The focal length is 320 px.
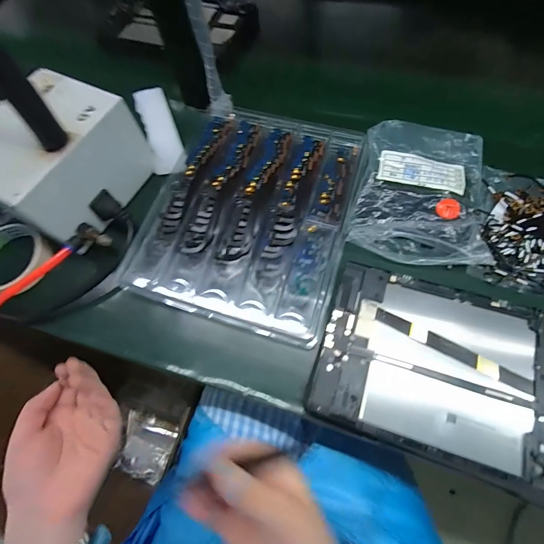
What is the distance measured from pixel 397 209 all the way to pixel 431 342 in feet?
0.50

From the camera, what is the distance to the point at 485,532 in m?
0.83

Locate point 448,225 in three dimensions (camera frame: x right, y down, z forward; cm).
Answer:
(19.3, -5.1, 34.4)

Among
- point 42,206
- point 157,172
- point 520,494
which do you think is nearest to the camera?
point 520,494

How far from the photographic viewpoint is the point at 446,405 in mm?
269

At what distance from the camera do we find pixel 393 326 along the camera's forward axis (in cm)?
29.6

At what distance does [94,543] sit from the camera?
24.5cm

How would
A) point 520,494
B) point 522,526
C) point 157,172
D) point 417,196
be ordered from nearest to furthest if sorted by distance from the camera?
point 520,494 < point 417,196 < point 157,172 < point 522,526

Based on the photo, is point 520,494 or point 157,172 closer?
point 520,494

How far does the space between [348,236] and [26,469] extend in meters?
0.35

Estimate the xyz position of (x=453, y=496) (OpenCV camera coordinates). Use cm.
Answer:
(49.8, 61.4, 86.3)

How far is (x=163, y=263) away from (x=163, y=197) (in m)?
0.09

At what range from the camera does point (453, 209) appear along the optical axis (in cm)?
35.3

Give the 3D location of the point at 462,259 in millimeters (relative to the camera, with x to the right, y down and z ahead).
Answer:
(199, -13, 329)

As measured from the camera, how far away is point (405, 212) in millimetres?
357

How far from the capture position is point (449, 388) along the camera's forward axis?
27.2cm

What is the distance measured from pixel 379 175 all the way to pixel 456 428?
0.26m

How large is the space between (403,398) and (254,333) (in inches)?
5.74

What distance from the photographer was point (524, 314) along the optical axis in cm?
29.2

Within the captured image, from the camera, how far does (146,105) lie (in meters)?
0.45

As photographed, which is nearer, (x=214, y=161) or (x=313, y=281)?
(x=313, y=281)

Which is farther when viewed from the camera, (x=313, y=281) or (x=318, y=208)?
(x=318, y=208)

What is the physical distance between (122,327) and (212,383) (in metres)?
0.12
